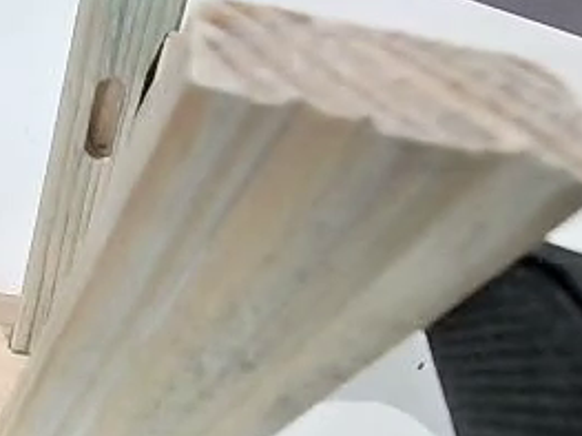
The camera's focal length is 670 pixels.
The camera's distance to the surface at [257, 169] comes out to 0.06 m.
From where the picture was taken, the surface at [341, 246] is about 0.07 m away.
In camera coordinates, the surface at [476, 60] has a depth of 0.07 m.
